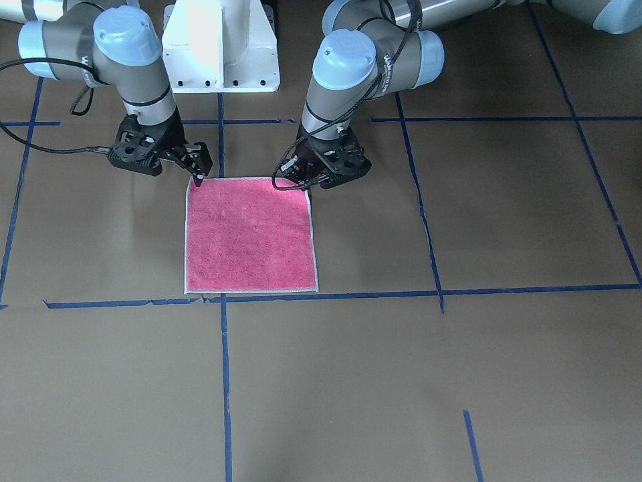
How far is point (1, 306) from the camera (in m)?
0.813
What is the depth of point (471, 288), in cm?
86.6
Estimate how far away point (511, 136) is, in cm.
101.7
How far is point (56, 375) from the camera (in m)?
0.772
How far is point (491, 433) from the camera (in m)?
0.756
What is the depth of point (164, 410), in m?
0.755
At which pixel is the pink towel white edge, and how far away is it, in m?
(244, 235), 0.893 m
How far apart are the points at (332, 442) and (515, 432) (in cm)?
30.4
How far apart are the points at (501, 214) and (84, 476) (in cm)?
89.3
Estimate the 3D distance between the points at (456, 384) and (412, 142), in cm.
50.6
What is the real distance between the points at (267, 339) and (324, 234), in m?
0.233
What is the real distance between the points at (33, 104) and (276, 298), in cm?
66.7
